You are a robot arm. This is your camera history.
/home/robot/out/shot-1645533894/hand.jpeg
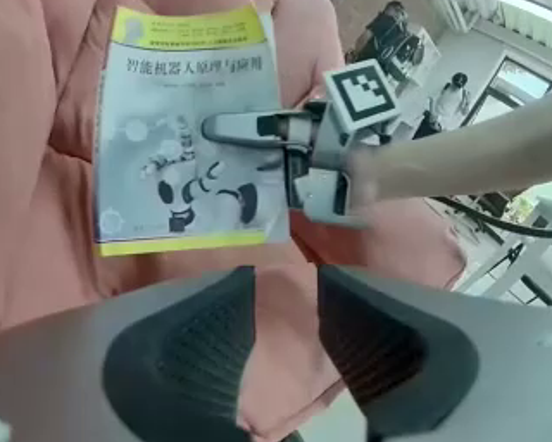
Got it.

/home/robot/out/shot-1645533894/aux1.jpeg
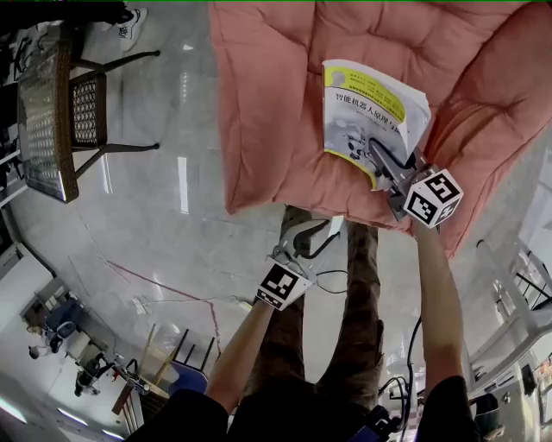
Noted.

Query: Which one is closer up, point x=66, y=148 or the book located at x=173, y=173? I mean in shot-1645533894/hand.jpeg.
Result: The book located at x=173, y=173 is the nearer one.
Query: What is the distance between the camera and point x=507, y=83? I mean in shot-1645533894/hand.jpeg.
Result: I'd estimate 301 cm.
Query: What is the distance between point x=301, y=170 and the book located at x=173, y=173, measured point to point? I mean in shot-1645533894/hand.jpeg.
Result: The distance is about 12 cm.
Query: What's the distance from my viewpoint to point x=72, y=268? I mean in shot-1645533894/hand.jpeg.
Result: 24 cm.
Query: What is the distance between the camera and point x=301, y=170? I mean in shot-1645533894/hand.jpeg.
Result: Depth: 25 cm.
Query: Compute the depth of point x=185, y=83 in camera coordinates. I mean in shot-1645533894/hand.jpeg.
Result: Roughly 22 cm from the viewpoint.
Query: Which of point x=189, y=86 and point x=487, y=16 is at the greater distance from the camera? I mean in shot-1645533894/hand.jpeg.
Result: I'd go with point x=487, y=16.
